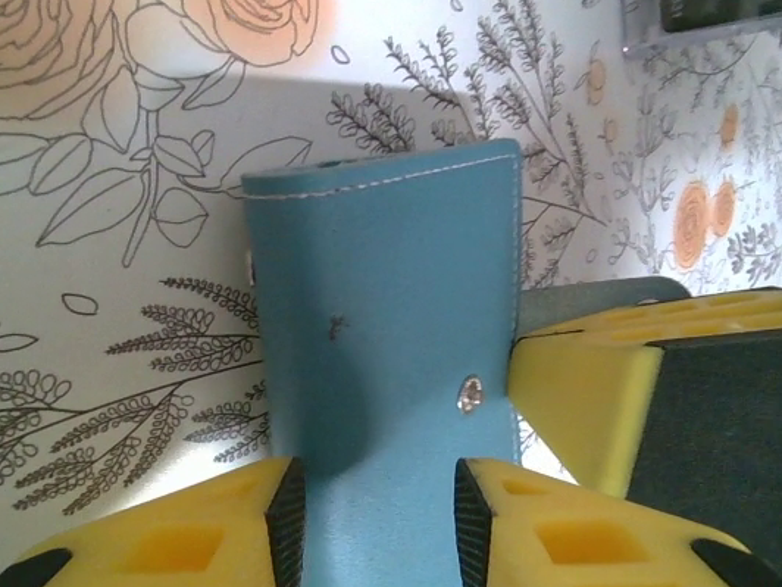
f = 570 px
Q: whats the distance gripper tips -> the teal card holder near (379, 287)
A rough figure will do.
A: About 0.03 m.
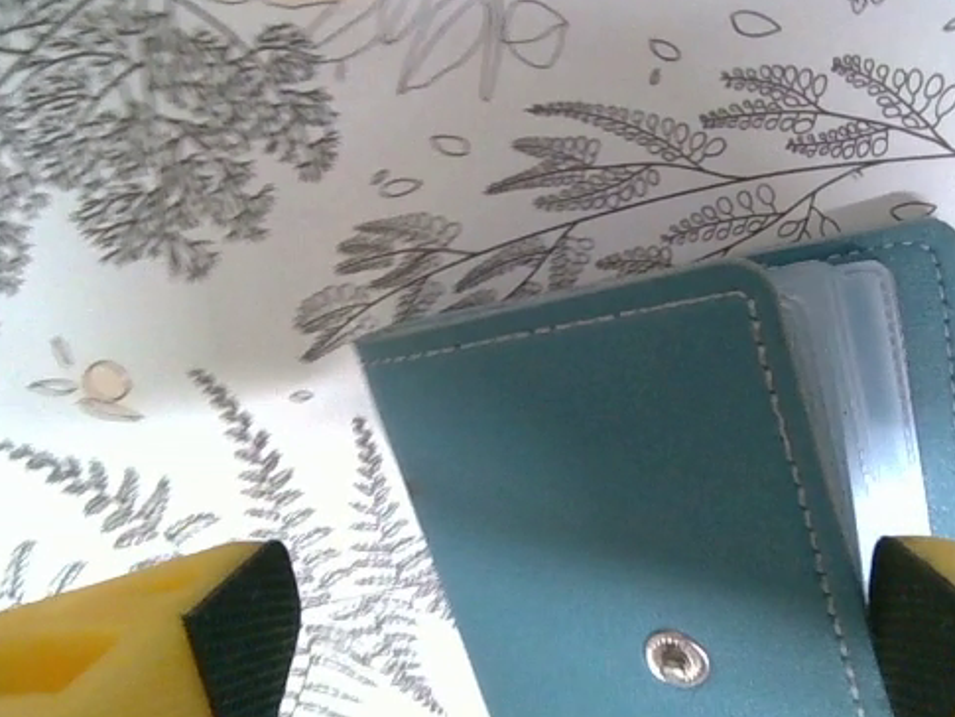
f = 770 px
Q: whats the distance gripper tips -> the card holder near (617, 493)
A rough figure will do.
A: About 0.01 m.
